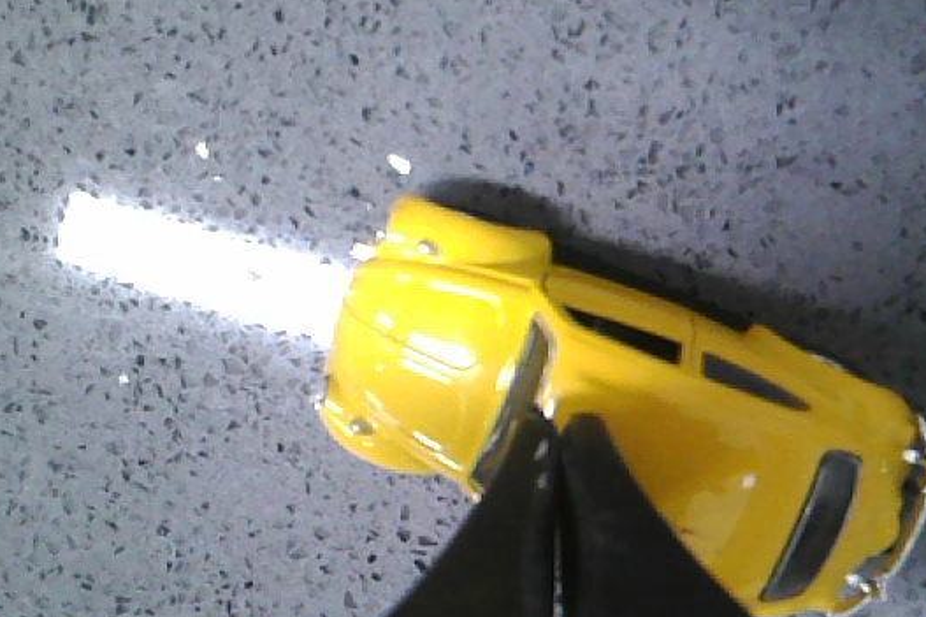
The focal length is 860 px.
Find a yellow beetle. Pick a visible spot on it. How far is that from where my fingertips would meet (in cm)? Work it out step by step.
Where the fingertips would meet: at (565, 482), depth ≈ 11.7 cm
Yellow beetle: at (793, 470), depth ≈ 12.9 cm
Ahead = object depth − fingertip depth = 12.9 − 11.7 = 1.2 cm
Right of the fingertips ≈ 3.4 cm
Down from the fingertips ≈ 0.1 cm
Straight-line distance = √(ahead² + right² + down²) = √(1.2² + 3.4² + 0.1²) = 3.6 cm
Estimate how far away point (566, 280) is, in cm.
13.8
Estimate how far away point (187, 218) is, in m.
0.169
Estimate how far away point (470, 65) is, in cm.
16.2
